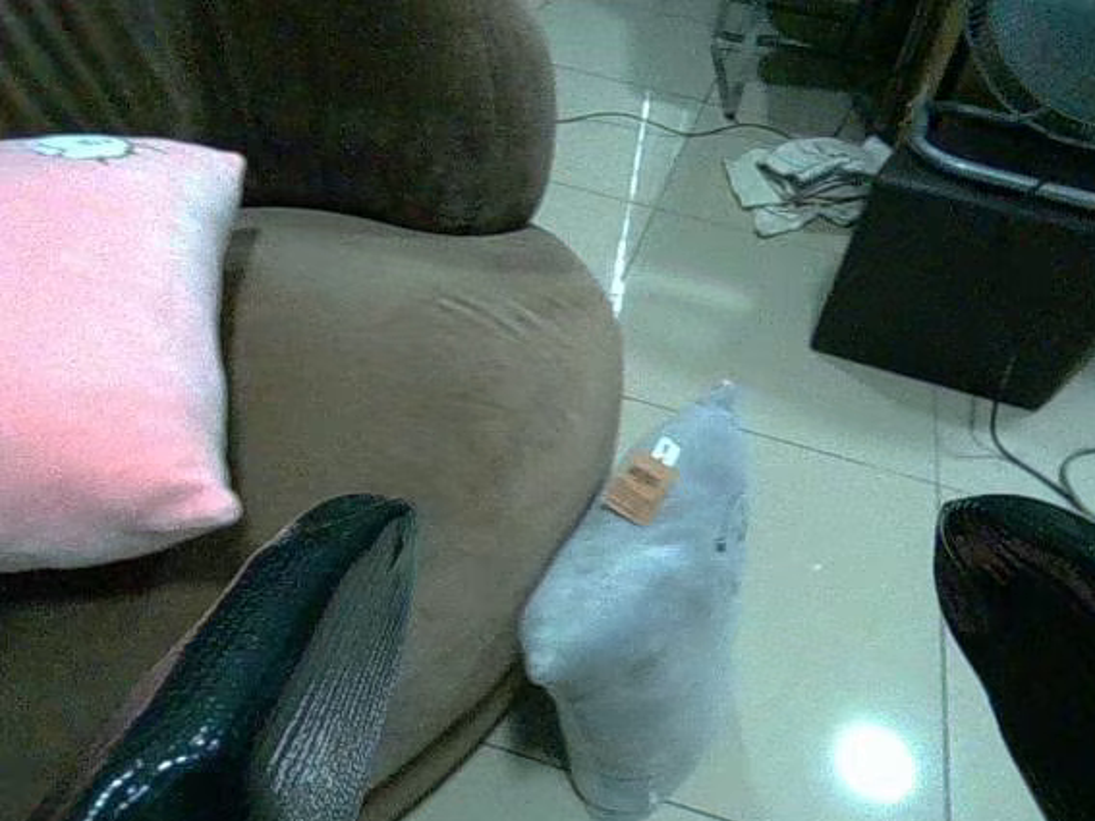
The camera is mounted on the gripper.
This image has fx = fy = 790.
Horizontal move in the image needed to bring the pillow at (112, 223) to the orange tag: right.
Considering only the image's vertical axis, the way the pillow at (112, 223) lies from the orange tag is up.
